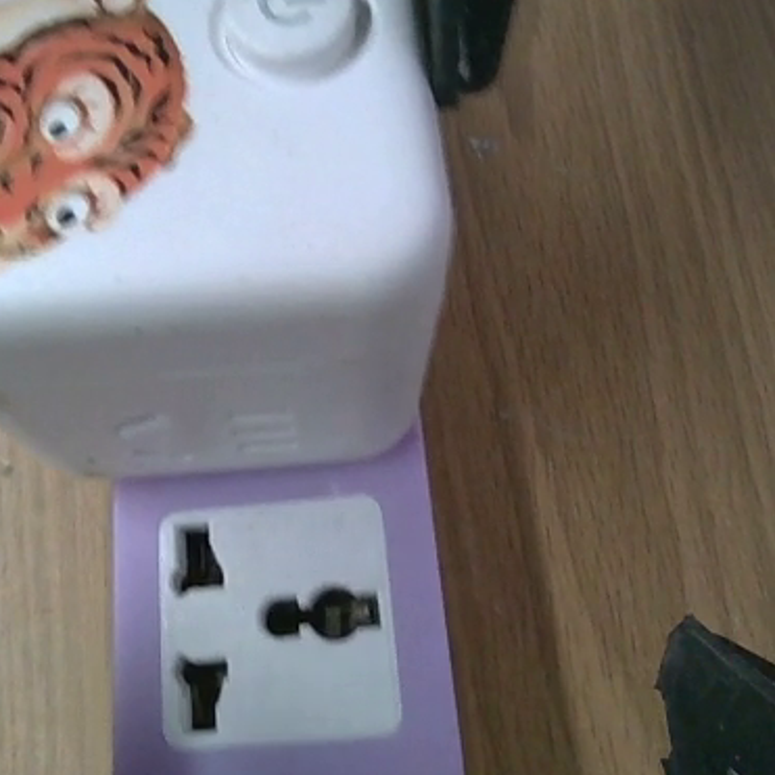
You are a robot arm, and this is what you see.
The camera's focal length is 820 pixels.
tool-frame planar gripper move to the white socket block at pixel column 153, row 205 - Left by 1.3 centimetres, up by 5.6 centimetres
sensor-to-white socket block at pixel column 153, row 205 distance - 7.1 centimetres
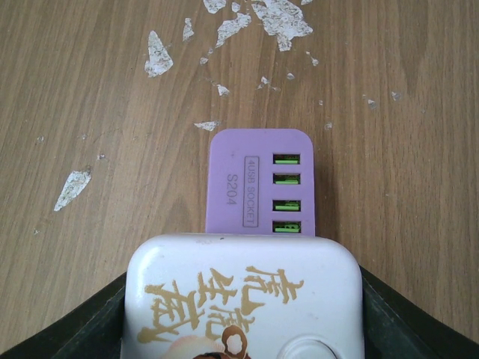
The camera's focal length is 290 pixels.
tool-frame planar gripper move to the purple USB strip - Right by 0.5 centimetres, up by 1.2 centimetres
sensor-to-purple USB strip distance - 13.4 centimetres
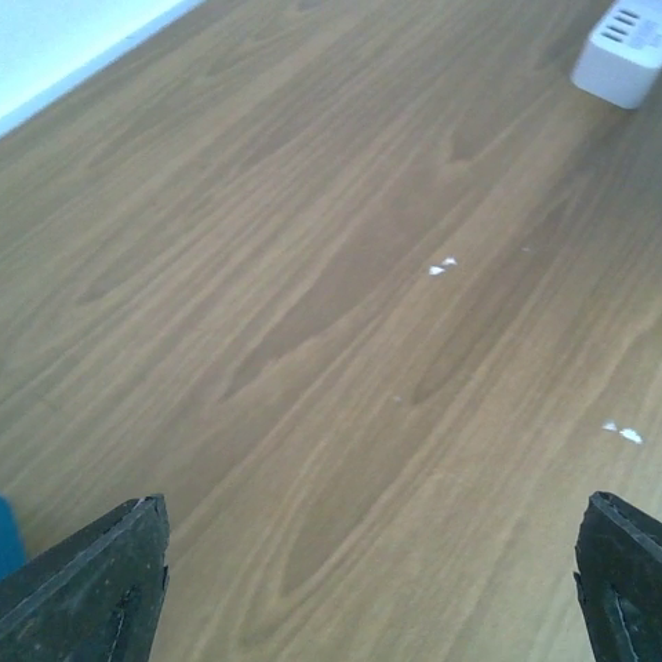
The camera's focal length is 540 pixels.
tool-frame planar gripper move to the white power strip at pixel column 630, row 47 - Right by 16.6 centimetres, up by 9.1 centimetres
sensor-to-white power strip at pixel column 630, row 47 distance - 33.7 centimetres
